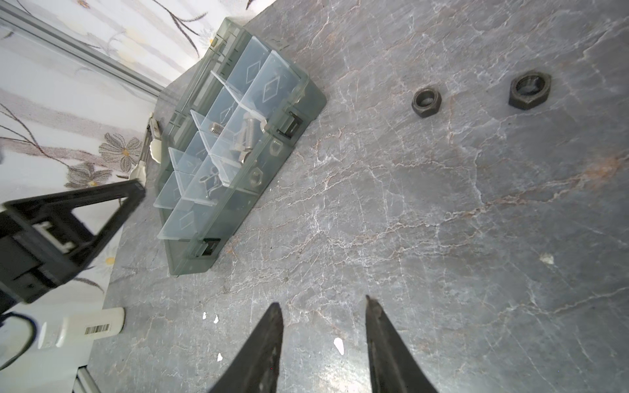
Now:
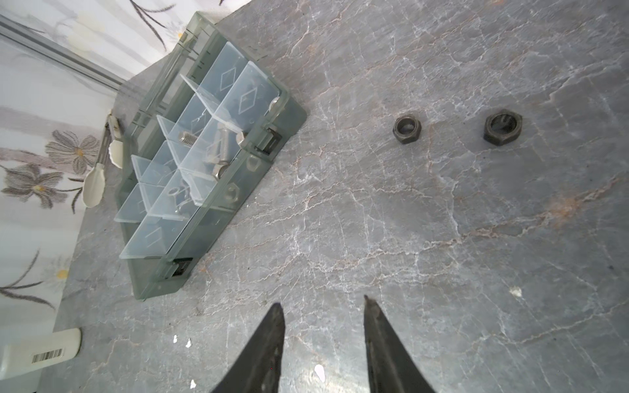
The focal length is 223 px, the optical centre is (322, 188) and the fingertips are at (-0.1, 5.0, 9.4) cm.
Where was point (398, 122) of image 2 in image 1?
[417, 95]
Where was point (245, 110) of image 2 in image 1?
[268, 99]
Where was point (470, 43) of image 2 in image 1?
[493, 11]
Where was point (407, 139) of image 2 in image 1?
[427, 111]
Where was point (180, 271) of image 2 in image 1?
[209, 251]
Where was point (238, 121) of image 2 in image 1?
[262, 111]
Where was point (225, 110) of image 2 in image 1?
[250, 99]
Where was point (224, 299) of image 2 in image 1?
[249, 277]
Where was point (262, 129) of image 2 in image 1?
[284, 112]
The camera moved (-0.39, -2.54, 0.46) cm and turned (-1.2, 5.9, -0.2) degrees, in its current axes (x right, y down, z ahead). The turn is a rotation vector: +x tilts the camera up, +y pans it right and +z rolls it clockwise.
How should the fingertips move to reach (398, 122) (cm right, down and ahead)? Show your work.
In image 1: (417, 95)
Lens distortion: small, but non-square pixels can throw off triangulation
Estimated depth ≈ 19.6 cm
Right of the camera ≈ 6.7 cm
Down from the camera ≈ -5.4 cm
Offset = (right, down, depth) - fingertips = (6.7, -5.4, 19.6) - (-0.1, 5.0, 9.4) = (6.8, -10.4, 10.2) cm
Would closing now pinch that exact spot? no
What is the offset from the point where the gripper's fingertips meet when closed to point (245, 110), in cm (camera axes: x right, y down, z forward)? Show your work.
In image 1: (268, 99)
Lens distortion: small, but non-square pixels can throw off triangulation
Estimated depth ≈ 27.3 cm
Right of the camera ≈ -9.5 cm
Down from the camera ≈ -9.0 cm
Offset = (right, down, depth) - fingertips = (-9.5, -9.0, 27.3) - (-0.1, 5.0, 9.4) = (-9.4, -14.0, 17.9) cm
Would closing now pinch that exact spot? no
